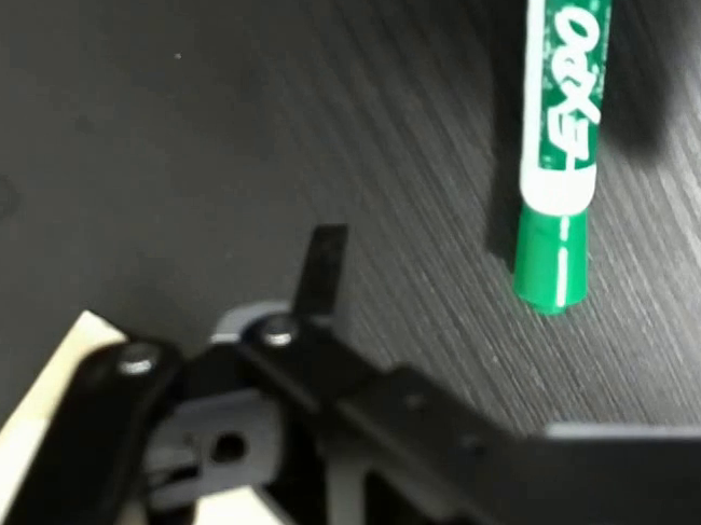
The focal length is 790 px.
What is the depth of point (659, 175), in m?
0.188
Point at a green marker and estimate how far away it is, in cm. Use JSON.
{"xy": [574, 23], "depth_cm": 15.8}
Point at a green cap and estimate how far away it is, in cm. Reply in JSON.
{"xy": [553, 260], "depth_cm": 17.8}
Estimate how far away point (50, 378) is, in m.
0.207
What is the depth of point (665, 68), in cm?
17.9
